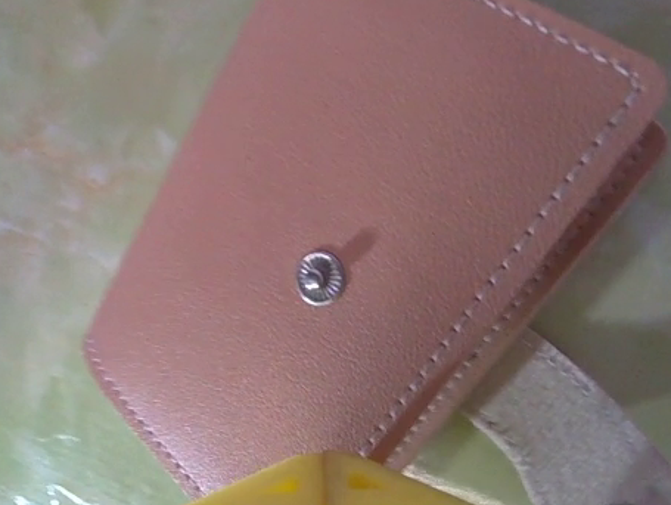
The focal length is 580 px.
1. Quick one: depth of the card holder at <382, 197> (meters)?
0.094 m.
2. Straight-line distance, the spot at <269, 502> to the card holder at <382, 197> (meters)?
0.049 m.
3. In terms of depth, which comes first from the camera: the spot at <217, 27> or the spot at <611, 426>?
The spot at <611, 426>.
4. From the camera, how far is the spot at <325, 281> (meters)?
0.098 m.
